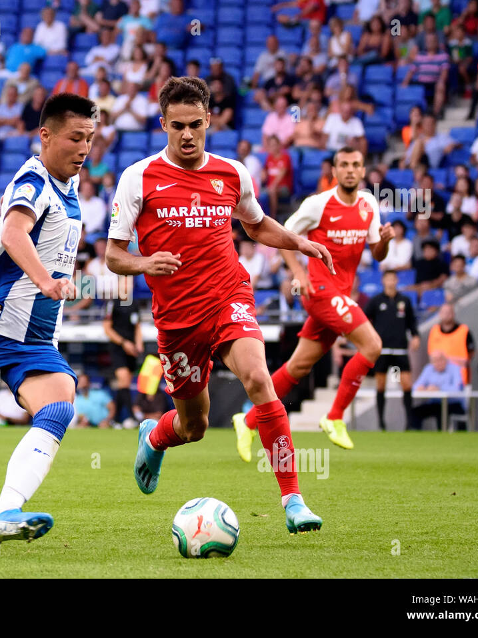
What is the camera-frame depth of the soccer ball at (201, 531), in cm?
527.7
